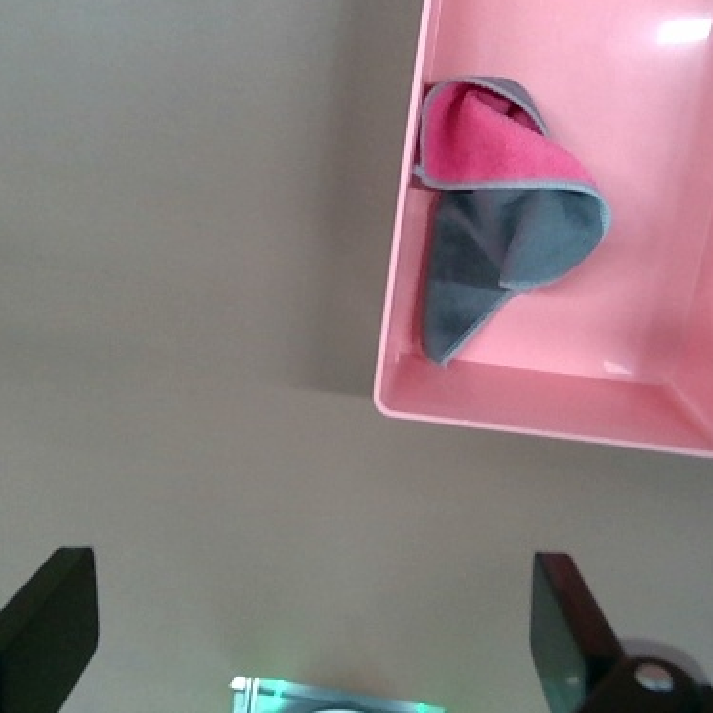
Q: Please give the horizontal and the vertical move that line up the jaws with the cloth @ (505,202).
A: 11.2 cm right; 8.7 cm up
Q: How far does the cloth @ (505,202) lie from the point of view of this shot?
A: Around 53.9 cm
